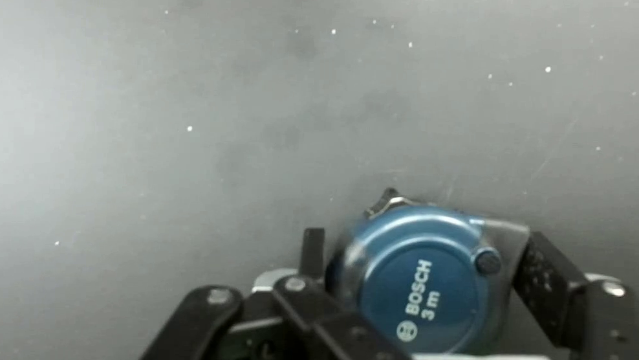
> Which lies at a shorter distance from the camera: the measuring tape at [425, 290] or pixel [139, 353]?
the measuring tape at [425, 290]
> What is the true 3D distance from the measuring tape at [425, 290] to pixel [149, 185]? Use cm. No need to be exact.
11 cm
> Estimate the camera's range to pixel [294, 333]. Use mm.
108 mm
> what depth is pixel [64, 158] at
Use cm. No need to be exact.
18 cm
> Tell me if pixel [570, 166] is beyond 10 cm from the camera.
yes
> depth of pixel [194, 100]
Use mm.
183 mm
